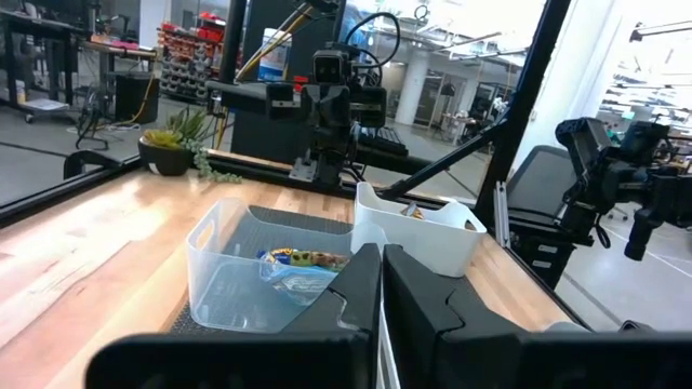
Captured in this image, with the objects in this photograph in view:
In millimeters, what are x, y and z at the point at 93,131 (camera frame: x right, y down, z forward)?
(-1959, -510, 2658)

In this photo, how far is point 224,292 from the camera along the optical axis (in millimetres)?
349

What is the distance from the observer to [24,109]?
2.730m

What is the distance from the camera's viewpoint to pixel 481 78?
3.917 meters

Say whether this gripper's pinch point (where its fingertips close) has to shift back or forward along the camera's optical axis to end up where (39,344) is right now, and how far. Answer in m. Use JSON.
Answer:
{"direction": "forward", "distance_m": 0.202}

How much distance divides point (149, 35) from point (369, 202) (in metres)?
4.213

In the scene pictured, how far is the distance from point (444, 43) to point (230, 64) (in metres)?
3.438

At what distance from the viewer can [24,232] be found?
17.46 inches

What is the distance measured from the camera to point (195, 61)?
388.9cm

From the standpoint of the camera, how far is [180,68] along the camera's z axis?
3916 mm

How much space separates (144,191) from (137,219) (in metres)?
0.105

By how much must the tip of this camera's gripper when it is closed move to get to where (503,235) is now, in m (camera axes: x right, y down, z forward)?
(0.322, 0.061, 0.641)

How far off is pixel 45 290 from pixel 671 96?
453.6cm

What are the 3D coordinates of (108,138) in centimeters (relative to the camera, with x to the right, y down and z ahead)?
(-179.7, -44.1, 259.4)

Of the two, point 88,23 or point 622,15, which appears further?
point 88,23

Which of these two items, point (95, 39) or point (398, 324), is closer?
point (398, 324)

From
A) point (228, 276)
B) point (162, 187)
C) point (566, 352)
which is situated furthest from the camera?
point (162, 187)

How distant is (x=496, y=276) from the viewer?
0.610 metres

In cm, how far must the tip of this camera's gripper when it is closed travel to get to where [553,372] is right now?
7.5

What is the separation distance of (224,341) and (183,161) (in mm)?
788

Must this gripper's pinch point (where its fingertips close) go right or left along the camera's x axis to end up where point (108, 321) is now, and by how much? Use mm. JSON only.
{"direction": "left", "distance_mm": 253}

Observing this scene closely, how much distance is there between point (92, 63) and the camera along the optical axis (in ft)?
10.743

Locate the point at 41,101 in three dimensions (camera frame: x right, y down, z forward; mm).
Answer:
(-2606, -821, 2937)

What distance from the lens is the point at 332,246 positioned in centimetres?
51.8

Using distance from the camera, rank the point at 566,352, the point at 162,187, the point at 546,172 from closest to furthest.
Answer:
the point at 566,352 → the point at 162,187 → the point at 546,172

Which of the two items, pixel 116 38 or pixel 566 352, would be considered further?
pixel 116 38

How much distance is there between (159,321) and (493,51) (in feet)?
14.180
